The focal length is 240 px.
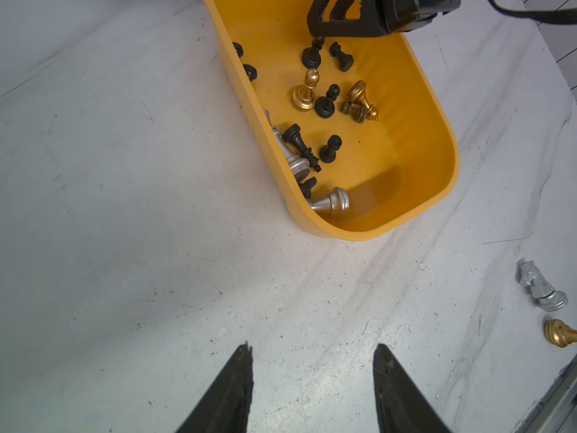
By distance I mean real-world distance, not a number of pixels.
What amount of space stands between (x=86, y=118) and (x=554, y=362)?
529mm

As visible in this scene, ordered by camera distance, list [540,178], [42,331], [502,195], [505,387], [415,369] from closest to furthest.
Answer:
[42,331], [415,369], [505,387], [502,195], [540,178]

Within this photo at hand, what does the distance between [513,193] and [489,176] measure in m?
0.044

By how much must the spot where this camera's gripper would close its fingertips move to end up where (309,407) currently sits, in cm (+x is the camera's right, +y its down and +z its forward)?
(1.0, 9.3, 10.0)

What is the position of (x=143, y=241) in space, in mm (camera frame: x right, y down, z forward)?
(-108, 17, 191)

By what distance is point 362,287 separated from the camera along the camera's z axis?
8.91 inches

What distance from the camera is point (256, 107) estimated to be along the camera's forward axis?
0.164 m

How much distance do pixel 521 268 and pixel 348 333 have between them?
0.243 meters

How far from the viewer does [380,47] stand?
0.777ft

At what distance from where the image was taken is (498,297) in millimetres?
265

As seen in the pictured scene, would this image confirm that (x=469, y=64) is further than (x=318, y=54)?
Yes

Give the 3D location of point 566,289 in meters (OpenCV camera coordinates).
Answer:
(0.368, 0.091, 0.296)

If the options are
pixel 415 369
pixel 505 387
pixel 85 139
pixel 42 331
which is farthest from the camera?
pixel 505 387

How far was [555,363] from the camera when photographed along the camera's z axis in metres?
0.267

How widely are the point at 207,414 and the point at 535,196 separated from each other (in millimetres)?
451

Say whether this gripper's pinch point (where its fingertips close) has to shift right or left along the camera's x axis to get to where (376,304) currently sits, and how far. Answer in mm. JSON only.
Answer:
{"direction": "right", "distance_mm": 78}

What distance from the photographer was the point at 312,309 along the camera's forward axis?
0.211m

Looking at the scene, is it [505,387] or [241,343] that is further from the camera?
[505,387]

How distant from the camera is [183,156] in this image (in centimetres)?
21.0

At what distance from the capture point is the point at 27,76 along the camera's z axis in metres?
0.194

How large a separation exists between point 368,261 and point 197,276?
15.4 centimetres

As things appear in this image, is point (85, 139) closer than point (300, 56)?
Yes

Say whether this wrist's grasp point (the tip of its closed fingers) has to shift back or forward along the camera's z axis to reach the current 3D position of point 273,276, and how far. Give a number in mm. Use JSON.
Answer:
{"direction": "forward", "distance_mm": 114}

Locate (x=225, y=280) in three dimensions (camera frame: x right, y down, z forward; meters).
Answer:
(-0.049, 0.048, 0.199)

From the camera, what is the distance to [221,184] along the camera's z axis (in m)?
0.213

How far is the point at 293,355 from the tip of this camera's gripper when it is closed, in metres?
0.119

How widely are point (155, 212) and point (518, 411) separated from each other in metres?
0.403
